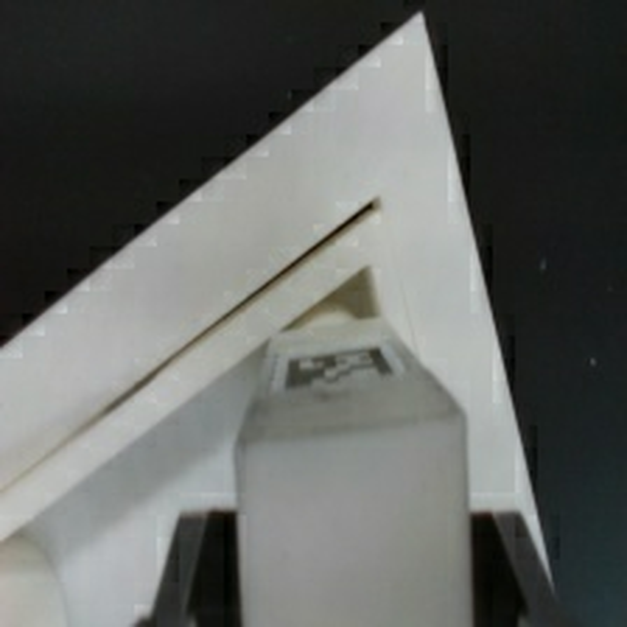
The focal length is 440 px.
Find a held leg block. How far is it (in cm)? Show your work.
Position in the image: (348, 477)
Opposite edges: (236, 479), (465, 471)
Apparent size = √((465 - 236)² + (479 - 471)²) = 229 px
Real size ≈ 3.1 cm
Depth = focal length · real size / apparent size = 440 · 3.1 / 229 = 6.0 cm
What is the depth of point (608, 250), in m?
0.15
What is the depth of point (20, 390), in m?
0.12
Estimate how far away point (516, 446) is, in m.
0.12
